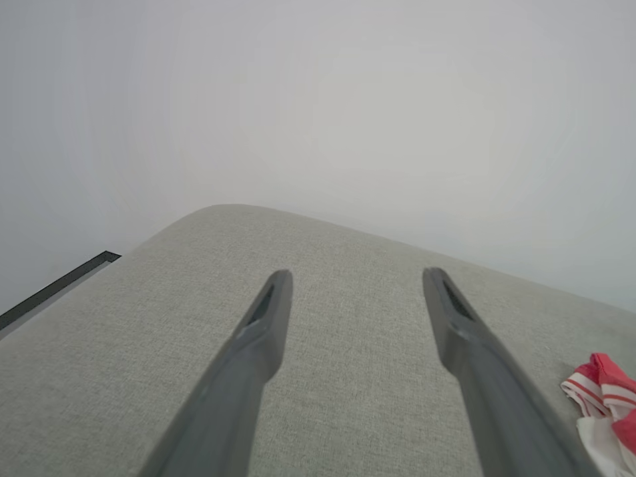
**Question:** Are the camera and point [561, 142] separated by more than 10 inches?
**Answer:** yes

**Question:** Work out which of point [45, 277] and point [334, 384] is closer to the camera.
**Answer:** point [334, 384]

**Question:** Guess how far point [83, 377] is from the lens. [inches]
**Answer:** around 9.5 inches

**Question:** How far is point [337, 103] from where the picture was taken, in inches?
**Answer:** around 22.2 inches

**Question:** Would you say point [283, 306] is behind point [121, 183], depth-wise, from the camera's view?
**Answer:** no

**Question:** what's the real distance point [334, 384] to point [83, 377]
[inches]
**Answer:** around 6.8 inches

